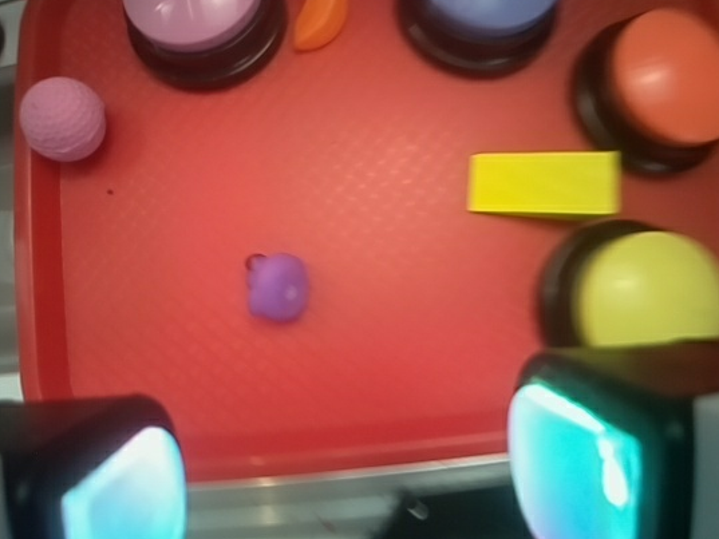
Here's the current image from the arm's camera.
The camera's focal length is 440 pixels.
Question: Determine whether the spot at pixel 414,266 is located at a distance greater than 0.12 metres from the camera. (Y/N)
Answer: Y

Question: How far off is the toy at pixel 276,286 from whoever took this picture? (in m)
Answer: roughly 0.200 metres

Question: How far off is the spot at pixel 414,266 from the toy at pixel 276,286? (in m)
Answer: roughly 0.070 metres

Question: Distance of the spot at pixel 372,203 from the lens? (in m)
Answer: roughly 0.228 metres

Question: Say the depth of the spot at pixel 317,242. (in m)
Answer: roughly 0.226 metres

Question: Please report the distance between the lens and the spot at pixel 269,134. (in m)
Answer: roughly 0.230 metres

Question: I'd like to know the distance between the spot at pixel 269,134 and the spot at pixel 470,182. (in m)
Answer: roughly 0.108 metres

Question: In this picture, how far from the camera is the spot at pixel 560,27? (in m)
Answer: roughly 0.236 metres

